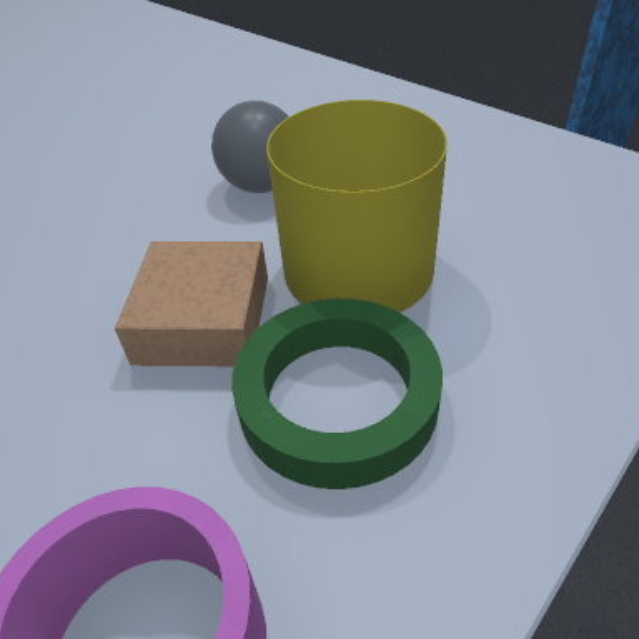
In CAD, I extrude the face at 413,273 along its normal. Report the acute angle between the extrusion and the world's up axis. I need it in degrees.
Around 90 deg.
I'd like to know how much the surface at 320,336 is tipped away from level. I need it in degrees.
Around 90 deg.
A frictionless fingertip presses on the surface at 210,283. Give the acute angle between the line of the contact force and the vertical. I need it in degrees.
Around 0 deg.
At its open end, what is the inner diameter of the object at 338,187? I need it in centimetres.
Around 9.9cm.
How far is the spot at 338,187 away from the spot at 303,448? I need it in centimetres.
Around 20.3cm.
